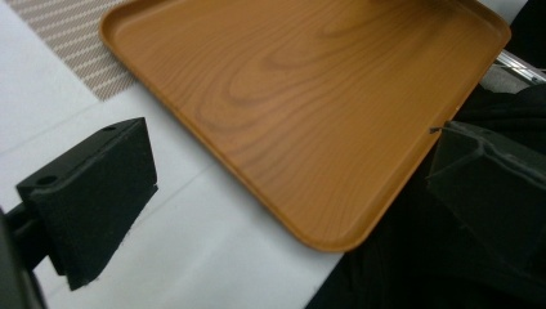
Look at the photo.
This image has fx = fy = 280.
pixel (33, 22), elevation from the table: 0.0 cm.
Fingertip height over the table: 9.4 cm.
